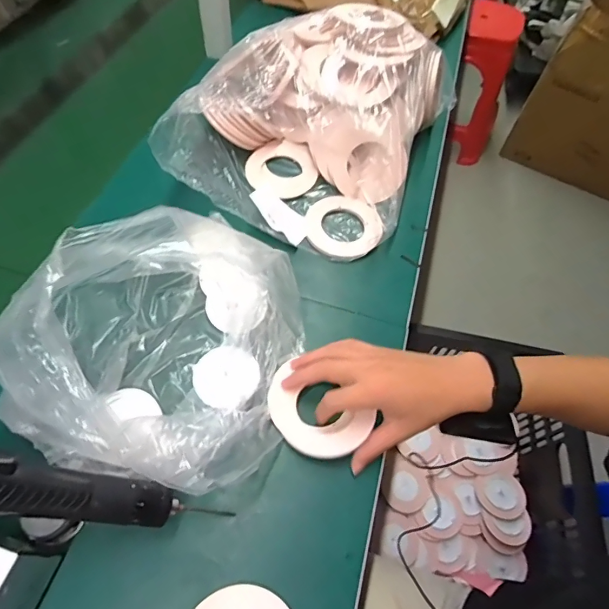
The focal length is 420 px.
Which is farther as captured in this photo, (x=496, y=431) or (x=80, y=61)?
(x=80, y=61)

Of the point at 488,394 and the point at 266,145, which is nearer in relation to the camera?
the point at 488,394

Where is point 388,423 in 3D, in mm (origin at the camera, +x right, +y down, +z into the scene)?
(80, 113, 403)

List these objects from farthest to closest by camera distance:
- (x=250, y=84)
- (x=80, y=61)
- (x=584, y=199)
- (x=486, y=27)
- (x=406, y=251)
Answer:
(x=584, y=199) > (x=486, y=27) > (x=80, y=61) > (x=406, y=251) > (x=250, y=84)

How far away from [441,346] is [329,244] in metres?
0.467

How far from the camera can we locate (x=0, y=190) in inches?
29.40

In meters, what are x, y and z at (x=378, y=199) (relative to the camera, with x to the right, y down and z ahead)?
(0.099, -0.140, 0.564)

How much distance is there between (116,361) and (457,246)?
83.20 inches

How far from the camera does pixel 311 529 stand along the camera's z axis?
0.390 m

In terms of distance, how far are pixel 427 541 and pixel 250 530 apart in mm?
634

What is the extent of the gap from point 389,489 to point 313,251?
613 millimetres

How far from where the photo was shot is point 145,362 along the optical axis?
18.04 inches

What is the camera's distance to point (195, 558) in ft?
1.218

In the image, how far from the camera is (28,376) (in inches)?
11.55

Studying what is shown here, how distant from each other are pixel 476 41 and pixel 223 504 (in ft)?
5.252

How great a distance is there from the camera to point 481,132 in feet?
5.668

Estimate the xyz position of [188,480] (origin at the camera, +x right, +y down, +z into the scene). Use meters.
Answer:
(-0.085, 0.129, 0.309)

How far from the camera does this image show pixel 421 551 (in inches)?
33.44

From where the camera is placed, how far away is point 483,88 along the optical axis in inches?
61.71

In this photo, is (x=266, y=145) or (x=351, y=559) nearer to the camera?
(x=351, y=559)

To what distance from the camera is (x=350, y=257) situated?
533 mm

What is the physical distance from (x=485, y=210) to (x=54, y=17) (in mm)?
1839

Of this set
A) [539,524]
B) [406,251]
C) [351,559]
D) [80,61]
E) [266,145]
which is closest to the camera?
[351,559]
